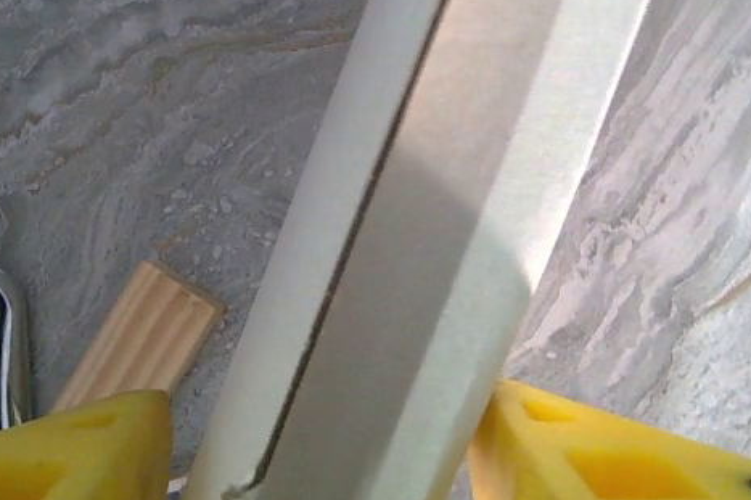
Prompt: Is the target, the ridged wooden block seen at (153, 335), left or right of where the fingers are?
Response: left

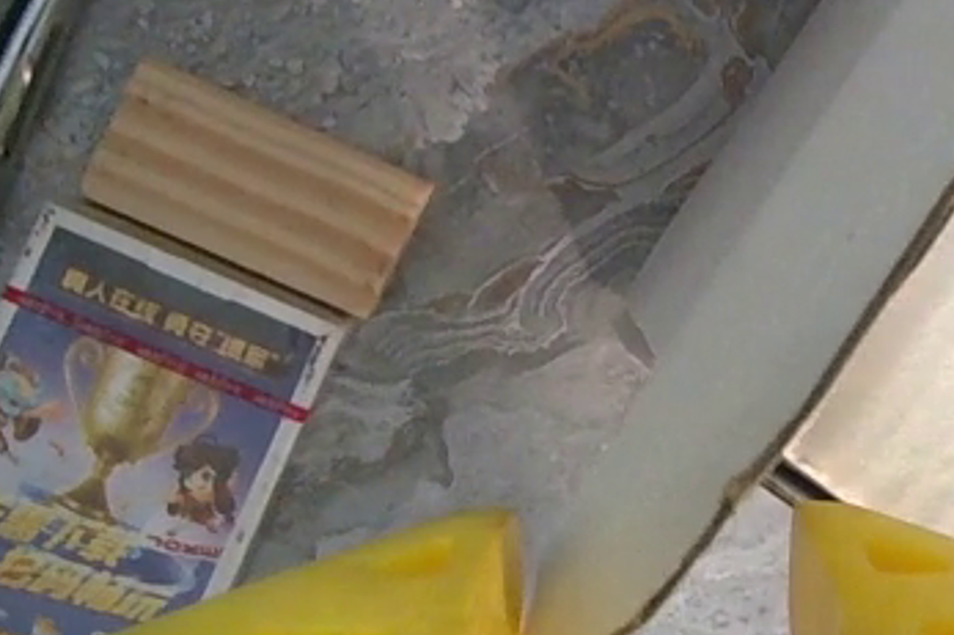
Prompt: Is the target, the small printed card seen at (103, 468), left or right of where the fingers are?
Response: left

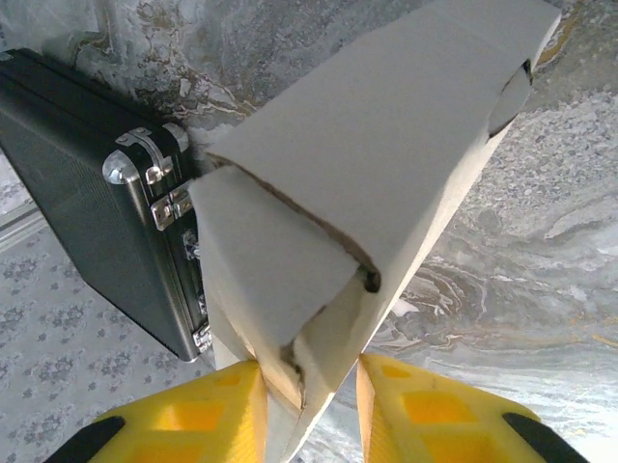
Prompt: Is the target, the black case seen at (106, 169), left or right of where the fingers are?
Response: left

